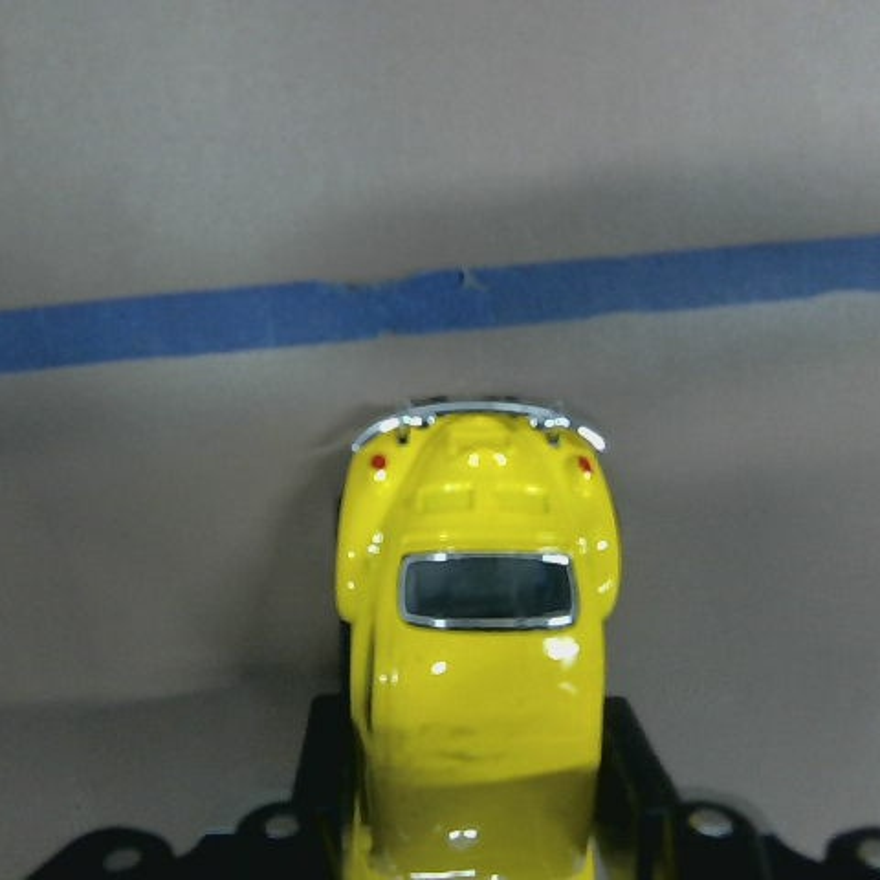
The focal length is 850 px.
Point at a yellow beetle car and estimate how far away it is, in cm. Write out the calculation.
Location: (479, 554)
Opposite edges: (351, 639), (602, 639)
Size in the image = 602 - 351 = 251 px
True size: about 4.0 cm
Distance = focal length * true size / size in the image = 850 * 4.0 / 251 = 13.5 cm
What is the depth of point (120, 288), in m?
0.13
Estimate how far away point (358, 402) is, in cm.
14.3
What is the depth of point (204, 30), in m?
0.12
